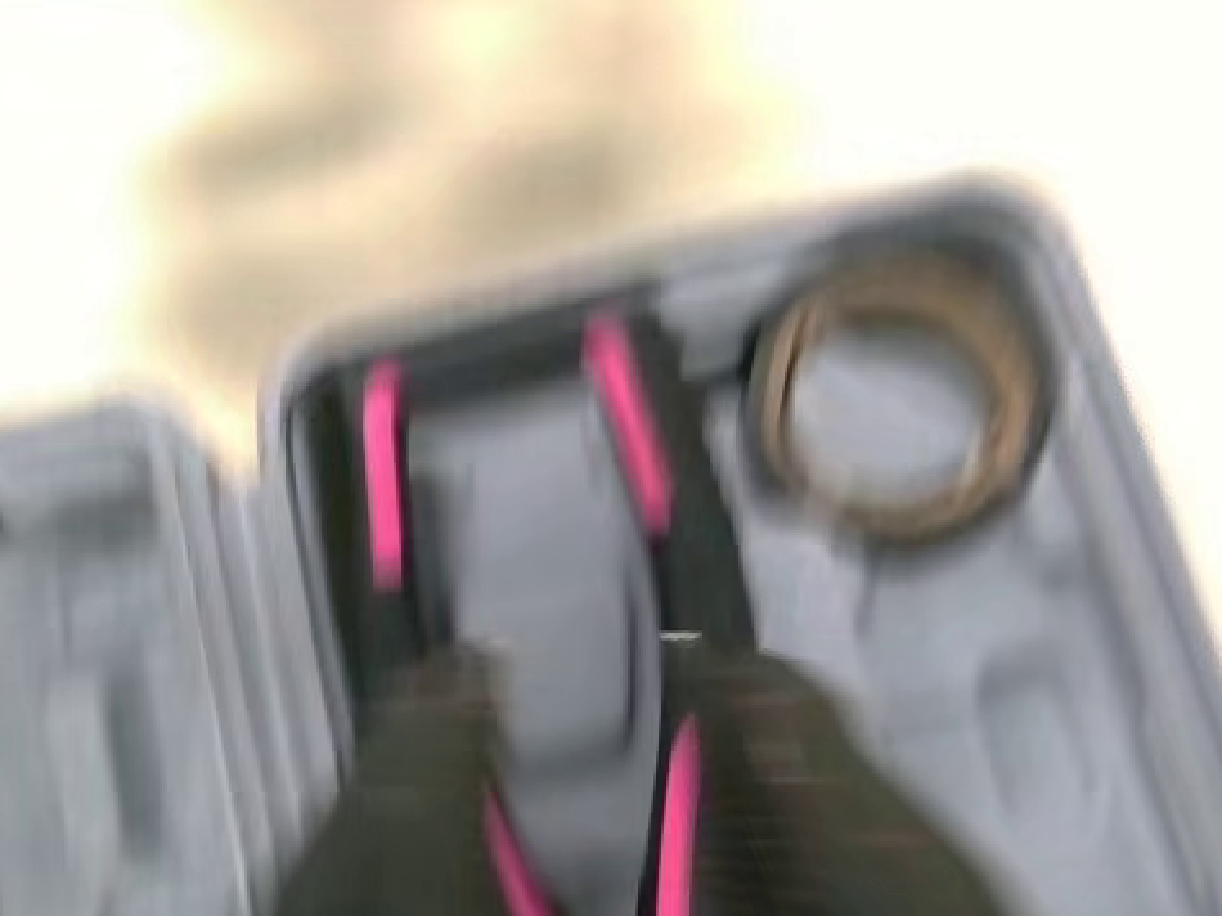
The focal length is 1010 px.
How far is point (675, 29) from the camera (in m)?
0.17
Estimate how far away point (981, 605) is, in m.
0.14
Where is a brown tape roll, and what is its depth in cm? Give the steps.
Location: (922, 289)
Edge pixels: (769, 464), (1024, 337)
Span in the image = √((1024 - 769)² + (464 - 337)²) = 285 px
Physical span ≈ 4.3 cm
Distance = focal length × physical span / span in the image = 1010 × 4.3 / 285 = 15.2 cm
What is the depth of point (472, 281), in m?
0.17
